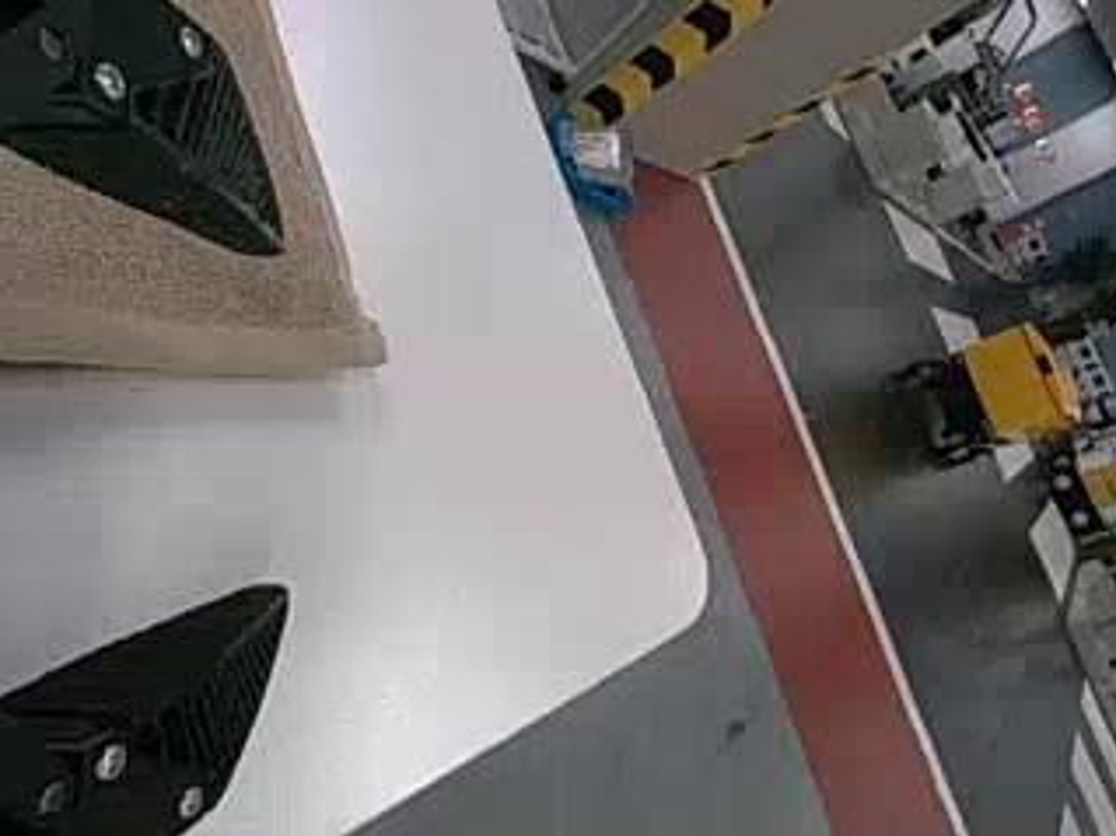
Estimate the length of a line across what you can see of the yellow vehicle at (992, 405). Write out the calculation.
True span ≈ 55.0 cm
Opposite edges: (971, 347), (1006, 442)
Span in pixels = √((1006 - 971)² + (442 - 347)²) = 101 px
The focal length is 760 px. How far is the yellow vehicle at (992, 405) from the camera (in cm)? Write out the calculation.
Depth = focal length · true span / span in pixels = 760 · 55.0 / 101 = 413.9 cm
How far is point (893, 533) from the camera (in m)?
3.310
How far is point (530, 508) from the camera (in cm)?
32.1
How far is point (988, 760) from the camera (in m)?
3.119
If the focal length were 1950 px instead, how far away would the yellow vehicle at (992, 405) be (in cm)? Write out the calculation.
Depth = focal length · true span / span in pixels = 1950 · 55.0 / 101 = 1061.9 cm
